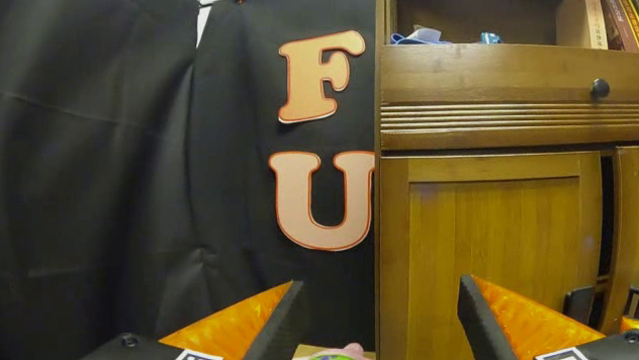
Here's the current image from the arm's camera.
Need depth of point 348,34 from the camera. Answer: Approximately 89.7 centimetres
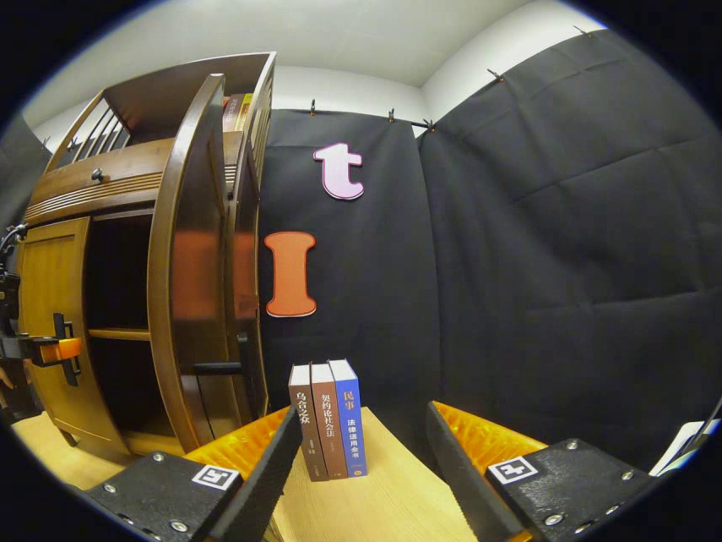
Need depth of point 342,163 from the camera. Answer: Approximately 104.9 centimetres
